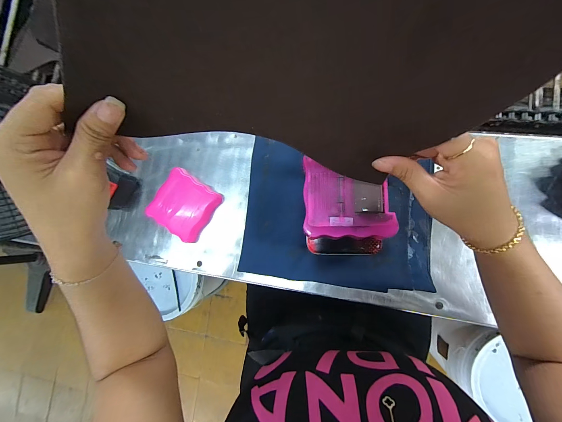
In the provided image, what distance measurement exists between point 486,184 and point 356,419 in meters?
0.208

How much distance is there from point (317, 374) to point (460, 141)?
0.232 metres

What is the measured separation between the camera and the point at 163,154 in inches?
19.13

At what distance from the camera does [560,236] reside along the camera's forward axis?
0.368 metres

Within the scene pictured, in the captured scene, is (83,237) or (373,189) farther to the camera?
(373,189)

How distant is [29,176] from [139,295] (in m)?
0.162

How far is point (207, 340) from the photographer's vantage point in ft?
3.868

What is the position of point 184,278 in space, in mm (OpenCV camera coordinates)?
(-334, 232, 851)

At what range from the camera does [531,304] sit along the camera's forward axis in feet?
0.757

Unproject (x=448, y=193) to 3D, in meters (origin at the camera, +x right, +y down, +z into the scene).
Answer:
(0.131, -0.013, 0.192)

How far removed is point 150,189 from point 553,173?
67.9cm

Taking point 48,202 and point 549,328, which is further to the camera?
point 549,328

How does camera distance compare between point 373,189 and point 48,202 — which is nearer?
point 48,202

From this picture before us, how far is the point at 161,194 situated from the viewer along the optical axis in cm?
44.4

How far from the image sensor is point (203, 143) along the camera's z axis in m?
0.472

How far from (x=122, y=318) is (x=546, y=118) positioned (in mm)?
672

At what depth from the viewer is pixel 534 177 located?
0.379 metres

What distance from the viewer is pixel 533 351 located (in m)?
0.252

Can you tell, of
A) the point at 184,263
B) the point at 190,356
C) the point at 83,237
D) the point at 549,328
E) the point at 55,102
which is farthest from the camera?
the point at 190,356

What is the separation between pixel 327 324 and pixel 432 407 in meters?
0.237

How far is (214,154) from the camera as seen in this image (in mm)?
464

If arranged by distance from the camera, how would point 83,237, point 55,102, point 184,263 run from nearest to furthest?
point 55,102 < point 83,237 < point 184,263

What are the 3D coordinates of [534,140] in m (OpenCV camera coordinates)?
(0.402, -0.112, 0.390)
